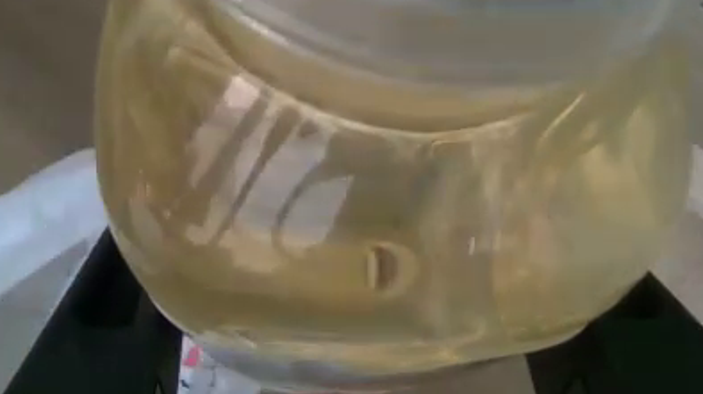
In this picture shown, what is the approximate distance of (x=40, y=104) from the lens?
0.468 metres

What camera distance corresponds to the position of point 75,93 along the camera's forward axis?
0.493 meters

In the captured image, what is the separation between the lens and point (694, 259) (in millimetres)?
442

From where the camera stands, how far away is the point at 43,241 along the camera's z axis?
0.285 meters

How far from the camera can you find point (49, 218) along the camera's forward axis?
0.278m

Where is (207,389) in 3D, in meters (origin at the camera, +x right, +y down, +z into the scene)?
(-0.076, 0.101, 0.300)

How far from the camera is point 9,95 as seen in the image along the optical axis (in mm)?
459

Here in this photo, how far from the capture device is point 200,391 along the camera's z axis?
0.297 m

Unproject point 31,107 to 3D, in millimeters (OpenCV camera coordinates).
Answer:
(-273, -76, 461)

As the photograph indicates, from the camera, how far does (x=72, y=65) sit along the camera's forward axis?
1.684 feet

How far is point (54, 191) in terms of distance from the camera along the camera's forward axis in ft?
0.929
